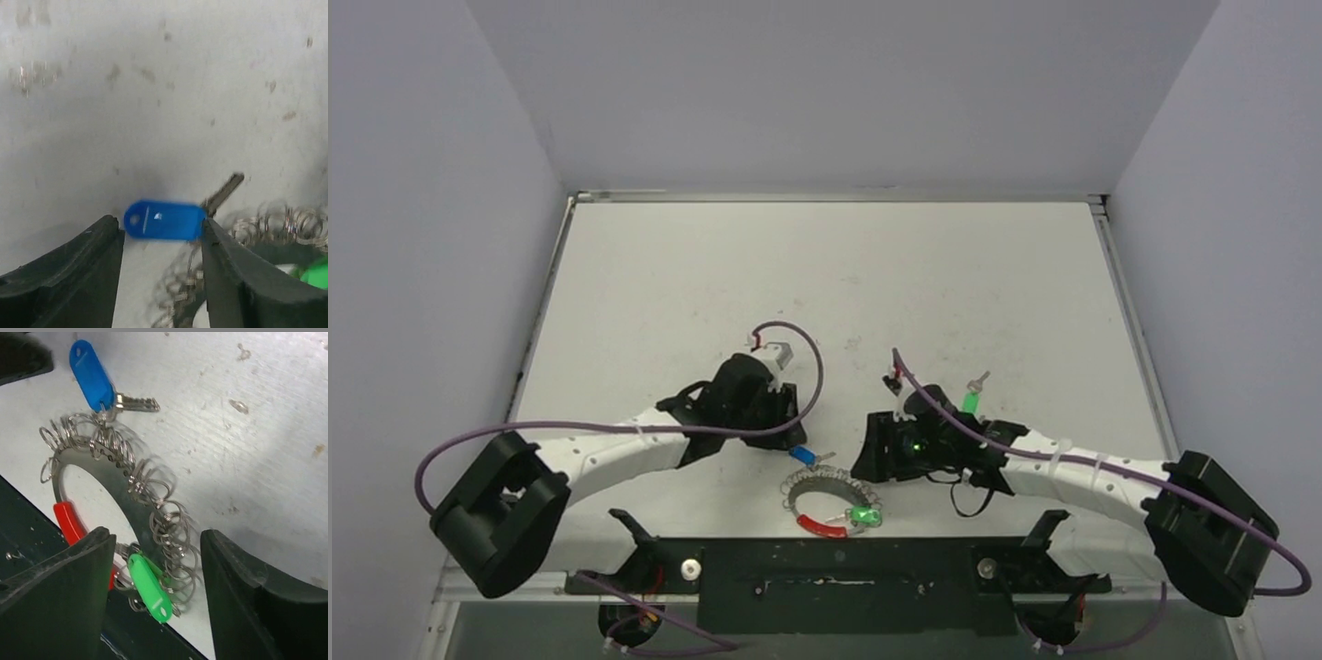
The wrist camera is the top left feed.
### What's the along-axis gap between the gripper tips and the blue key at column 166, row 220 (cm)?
1.6cm.

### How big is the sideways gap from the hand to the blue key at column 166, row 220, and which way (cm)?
Right: 0.3cm.

